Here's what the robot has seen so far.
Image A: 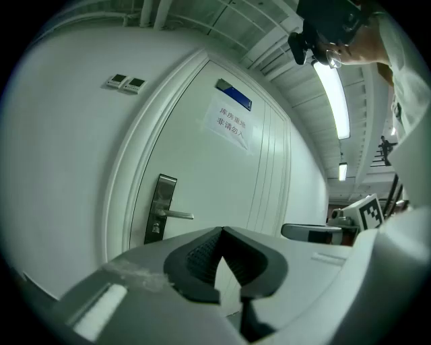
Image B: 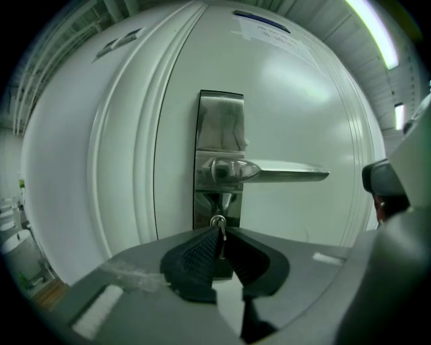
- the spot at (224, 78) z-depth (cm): 12
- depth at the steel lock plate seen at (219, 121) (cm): 12
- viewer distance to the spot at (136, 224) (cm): 11
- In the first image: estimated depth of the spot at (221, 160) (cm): 49
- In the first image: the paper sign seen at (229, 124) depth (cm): 52
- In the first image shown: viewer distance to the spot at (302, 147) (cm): 98
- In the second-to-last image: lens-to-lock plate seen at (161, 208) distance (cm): 35
